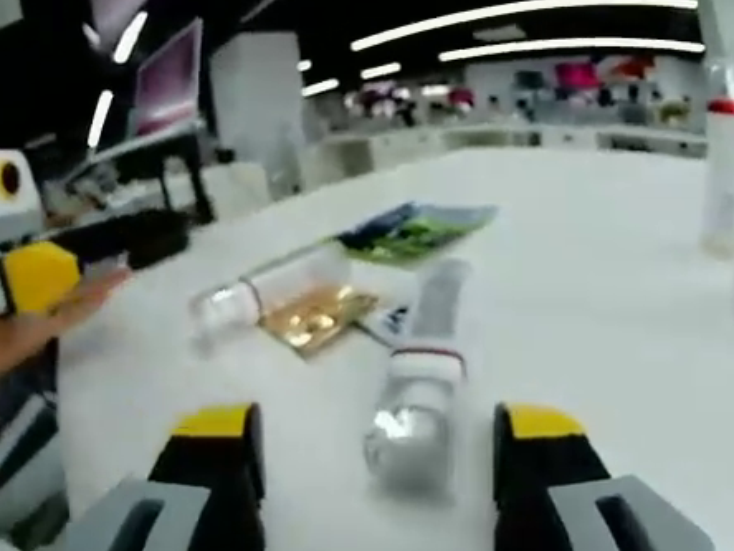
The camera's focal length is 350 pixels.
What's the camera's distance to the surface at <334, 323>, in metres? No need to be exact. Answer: It's about 0.20 metres away.
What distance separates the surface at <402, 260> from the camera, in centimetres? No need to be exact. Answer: I'd estimate 28 centimetres.
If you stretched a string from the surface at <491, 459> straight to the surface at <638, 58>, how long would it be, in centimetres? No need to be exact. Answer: Looks like 535 centimetres.
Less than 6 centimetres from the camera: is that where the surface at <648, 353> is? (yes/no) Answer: no
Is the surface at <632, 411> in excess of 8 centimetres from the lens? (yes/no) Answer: yes
